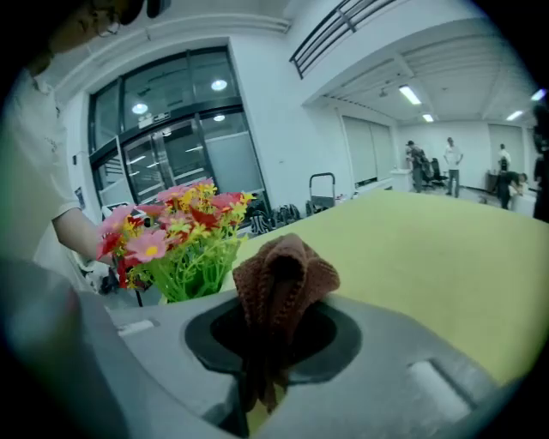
Operator: Is pixel (252, 160) less than 1 meter from the camera? Return a boolean.
Robot: false
Operator: Okay, pixel (366, 174) versus pixel (264, 154): which one's closer to the camera?
Robot: pixel (264, 154)
Operator: I need to know: is pixel (178, 118) over 0.9 meters from the camera? Return a boolean.
Robot: true
Operator: What depth does the camera see pixel (340, 189) at?
Robot: 3.07 meters
Operator: How far is pixel (207, 158) from me, looking through this camera?
Robot: 2.12 meters
Operator: Distance from camera to pixel (249, 213): does it exceed 5 meters? Return a boolean.
Robot: false
